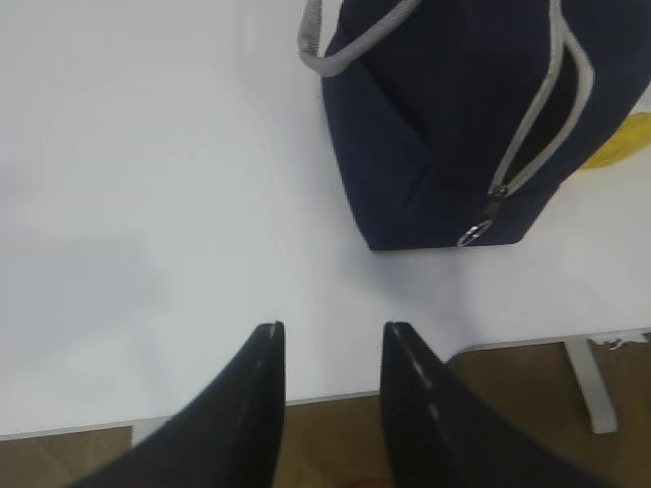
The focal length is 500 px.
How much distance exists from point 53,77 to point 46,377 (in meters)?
0.277

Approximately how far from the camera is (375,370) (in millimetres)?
371

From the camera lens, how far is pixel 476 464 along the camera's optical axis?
0.214 feet

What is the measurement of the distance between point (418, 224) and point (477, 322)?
0.305ft

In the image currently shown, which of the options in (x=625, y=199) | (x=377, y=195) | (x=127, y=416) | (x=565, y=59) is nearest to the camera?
(x=565, y=59)

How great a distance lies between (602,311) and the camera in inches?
16.71

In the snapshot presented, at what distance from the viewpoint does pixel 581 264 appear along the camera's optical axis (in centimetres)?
44.3

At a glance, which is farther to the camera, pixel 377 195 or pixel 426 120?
pixel 377 195

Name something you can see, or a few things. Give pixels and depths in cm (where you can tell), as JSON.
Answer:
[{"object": "lunch bag", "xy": [467, 112], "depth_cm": 29.9}, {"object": "table leg", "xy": [591, 386]}]

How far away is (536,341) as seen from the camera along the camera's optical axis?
40.8 centimetres

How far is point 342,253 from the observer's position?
41.3 centimetres

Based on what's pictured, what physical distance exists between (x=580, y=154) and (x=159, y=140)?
0.335 metres

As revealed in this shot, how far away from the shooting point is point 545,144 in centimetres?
31.5

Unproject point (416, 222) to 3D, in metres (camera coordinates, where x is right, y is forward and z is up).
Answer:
(0.071, 0.389, 0.004)

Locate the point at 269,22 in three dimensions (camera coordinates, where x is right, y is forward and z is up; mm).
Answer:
(-61, 547, 222)

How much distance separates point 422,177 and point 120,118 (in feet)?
0.908

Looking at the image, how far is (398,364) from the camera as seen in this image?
0.098 m

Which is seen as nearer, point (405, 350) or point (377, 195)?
point (405, 350)
